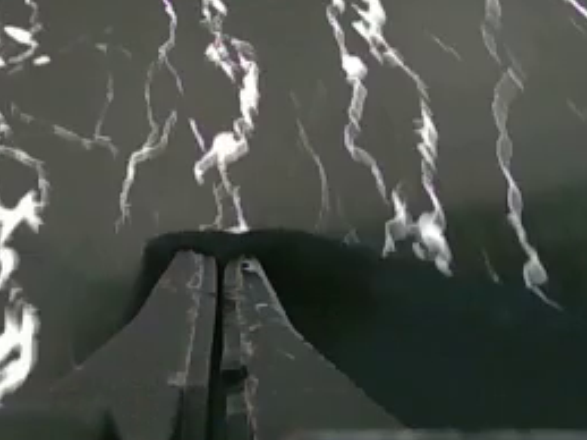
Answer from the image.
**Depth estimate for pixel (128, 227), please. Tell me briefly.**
Along the camera's viewing axis, pixel (128, 227) is 32.3 centimeters out.

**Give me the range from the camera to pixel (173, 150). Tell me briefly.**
The camera is separated from pixel (173, 150) by 33.0 centimeters.

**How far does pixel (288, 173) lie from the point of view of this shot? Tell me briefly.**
The depth at pixel (288, 173) is 32.2 centimeters.

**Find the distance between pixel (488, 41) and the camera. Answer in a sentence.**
The estimated depth of pixel (488, 41) from the camera is 32.6 centimeters.

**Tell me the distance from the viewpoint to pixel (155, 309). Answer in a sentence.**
Relative to the camera, pixel (155, 309) sits at a depth of 11.5 centimeters.

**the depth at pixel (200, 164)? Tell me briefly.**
The range from the camera to pixel (200, 164) is 32.6 centimeters.

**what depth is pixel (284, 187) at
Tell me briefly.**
Looking through the camera, pixel (284, 187) is about 32.1 centimeters away.

